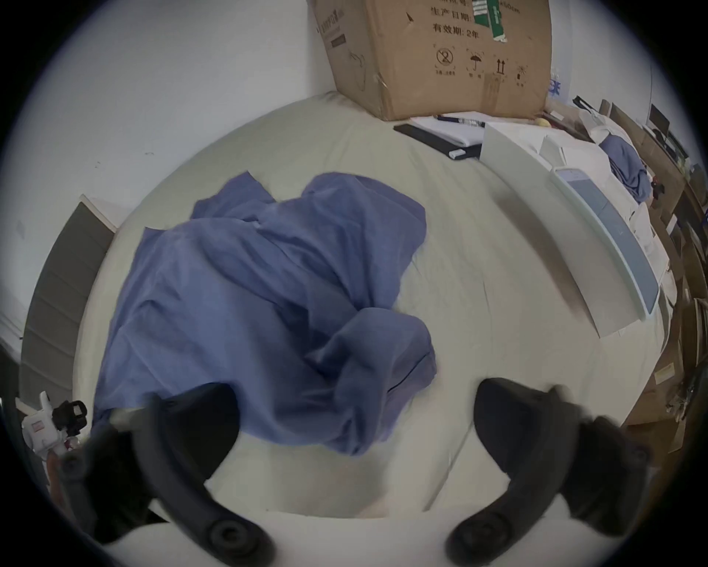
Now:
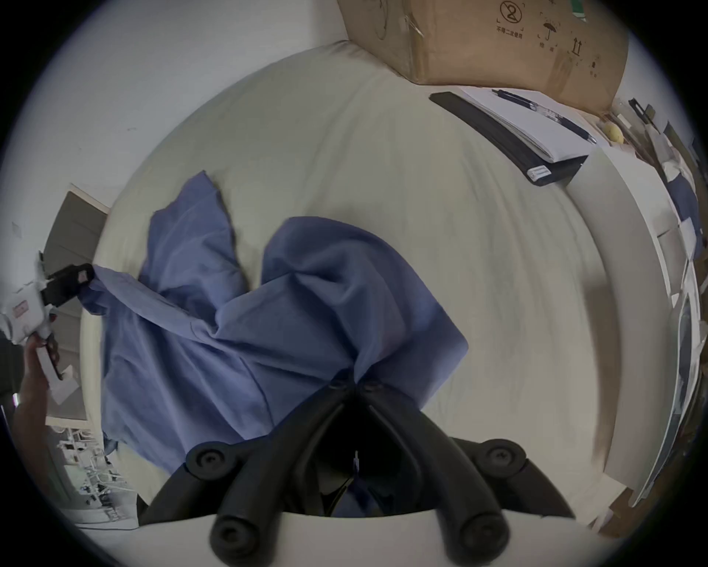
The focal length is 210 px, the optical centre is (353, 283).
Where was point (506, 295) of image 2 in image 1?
[437, 202]
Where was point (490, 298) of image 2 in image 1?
[427, 204]
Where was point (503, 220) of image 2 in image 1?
[432, 175]
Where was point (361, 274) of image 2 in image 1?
[356, 195]
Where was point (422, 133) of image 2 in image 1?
[386, 146]
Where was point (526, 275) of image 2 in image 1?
[448, 194]
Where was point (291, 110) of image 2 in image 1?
[303, 141]
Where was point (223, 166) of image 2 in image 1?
[257, 172]
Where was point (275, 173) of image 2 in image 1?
[300, 171]
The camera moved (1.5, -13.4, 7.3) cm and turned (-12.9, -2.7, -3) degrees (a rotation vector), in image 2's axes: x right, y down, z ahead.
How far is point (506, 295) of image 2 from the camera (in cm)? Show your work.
Match in image 1: (437, 202)
Lens distortion: too large to triangulate
Depth ≈ 10.4 cm
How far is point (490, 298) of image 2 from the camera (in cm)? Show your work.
Match in image 1: (427, 204)
Lens distortion: too large to triangulate
Depth ≈ 10.6 cm
